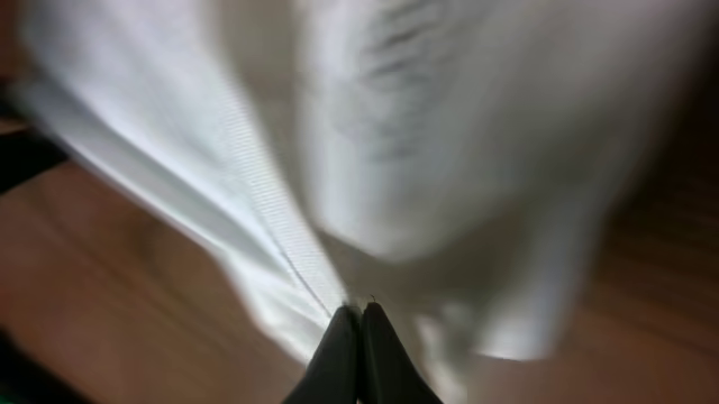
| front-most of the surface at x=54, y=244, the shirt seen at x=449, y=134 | The shirt seen at x=449, y=134 |
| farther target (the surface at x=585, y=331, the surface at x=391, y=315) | The surface at x=391, y=315 |
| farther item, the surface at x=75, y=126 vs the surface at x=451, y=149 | The surface at x=75, y=126 |
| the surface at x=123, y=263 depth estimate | 198 millimeters |
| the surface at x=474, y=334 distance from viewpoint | 126 millimeters |
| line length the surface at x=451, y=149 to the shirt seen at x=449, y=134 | 5 millimeters |
